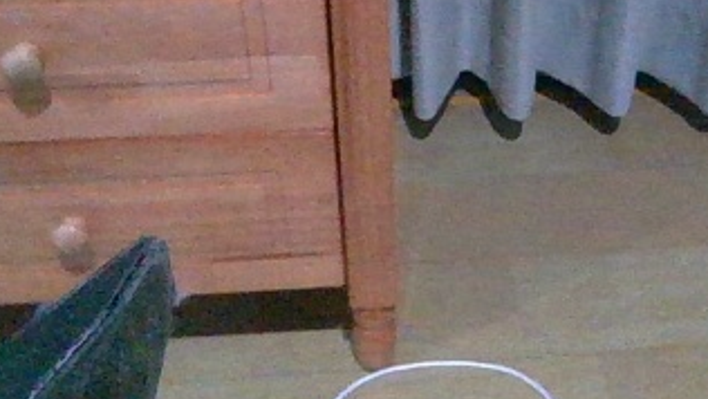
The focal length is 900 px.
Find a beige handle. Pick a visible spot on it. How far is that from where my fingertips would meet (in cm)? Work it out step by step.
Where the fingertips would meet: pixel (524, 272), depth ≈ 10.0 cm
Beige handle: pixel (23, 70), depth ≈ 54.8 cm
Ahead = object depth − fingertip depth = 54.8 − 10.0 = 44.8 cm
Right of the fingertips ≈ -27.4 cm
Down from the fingertips ≈ -2.3 cm
Total distance = √(ahead² + right² + down²) = √(44.8² + (-27.4)² + (-2.3)²) = 52.6 cm
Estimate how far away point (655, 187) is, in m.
1.039
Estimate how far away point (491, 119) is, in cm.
115.0
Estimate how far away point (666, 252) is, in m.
0.947
